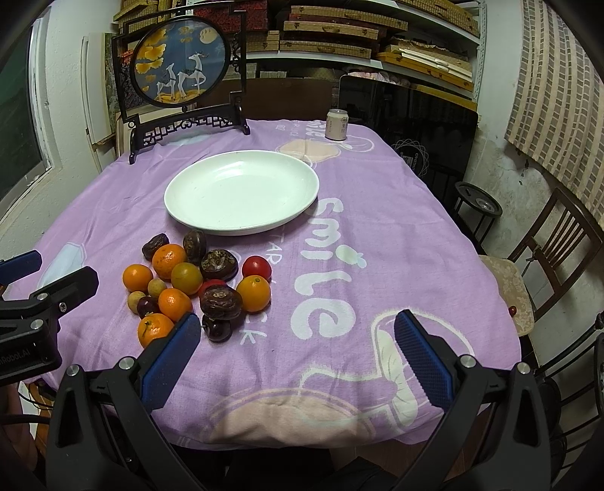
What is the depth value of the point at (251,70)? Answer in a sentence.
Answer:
The point at (251,70) appears at a camera distance of 107.7 cm.
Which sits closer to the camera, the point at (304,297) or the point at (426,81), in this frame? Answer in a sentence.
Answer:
Of the point at (304,297) and the point at (426,81), the shallower in depth is the point at (304,297).
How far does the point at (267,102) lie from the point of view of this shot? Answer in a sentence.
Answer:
The point at (267,102) is at a depth of 116.7 cm.
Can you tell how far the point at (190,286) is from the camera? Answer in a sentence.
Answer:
From where the picture was taken, the point at (190,286) is about 22.5 cm away.
